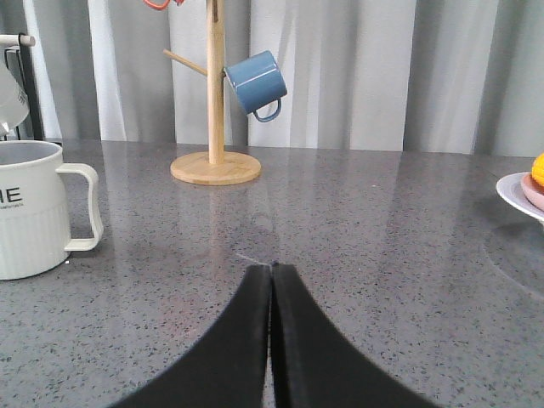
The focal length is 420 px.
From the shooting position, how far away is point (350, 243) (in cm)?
42.1

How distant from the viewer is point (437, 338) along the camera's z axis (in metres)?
0.294

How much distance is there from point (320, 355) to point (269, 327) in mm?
24

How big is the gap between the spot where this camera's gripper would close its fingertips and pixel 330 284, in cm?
24.4

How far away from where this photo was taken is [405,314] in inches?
12.53

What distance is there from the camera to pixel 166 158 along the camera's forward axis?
668 millimetres

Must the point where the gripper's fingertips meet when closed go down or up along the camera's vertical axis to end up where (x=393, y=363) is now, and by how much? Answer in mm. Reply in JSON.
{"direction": "down", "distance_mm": 77}

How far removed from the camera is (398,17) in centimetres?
67.0

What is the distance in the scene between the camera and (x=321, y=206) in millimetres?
506

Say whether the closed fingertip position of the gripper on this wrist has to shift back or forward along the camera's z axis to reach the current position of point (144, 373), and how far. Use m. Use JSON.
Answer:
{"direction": "forward", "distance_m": 0.141}

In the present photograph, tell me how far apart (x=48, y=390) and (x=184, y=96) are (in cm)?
57.4

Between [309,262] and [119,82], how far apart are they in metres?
0.516

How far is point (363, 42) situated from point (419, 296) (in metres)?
0.484

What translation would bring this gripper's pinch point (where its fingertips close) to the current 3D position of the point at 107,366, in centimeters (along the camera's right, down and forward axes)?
(-10.3, 7.5, 14.5)

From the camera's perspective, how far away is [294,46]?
687 mm

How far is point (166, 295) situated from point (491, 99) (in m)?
0.673

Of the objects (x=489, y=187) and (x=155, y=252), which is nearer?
(x=155, y=252)

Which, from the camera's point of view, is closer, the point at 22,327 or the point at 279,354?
the point at 279,354

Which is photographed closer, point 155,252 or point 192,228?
point 155,252

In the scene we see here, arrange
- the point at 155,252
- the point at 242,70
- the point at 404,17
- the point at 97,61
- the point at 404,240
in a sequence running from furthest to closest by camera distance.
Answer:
the point at 97,61, the point at 404,17, the point at 242,70, the point at 404,240, the point at 155,252

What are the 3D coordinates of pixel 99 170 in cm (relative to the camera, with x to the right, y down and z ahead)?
(-24.4, -3.4, 60.3)

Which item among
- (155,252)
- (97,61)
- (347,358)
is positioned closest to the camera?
(347,358)

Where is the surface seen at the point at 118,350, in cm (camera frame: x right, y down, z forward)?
(-9.8, 10.2, 27.5)

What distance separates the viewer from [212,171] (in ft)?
1.920

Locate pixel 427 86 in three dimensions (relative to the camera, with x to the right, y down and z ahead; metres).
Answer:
(0.273, -0.185, 0.725)

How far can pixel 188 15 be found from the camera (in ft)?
2.241

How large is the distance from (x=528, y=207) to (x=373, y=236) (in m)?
0.155
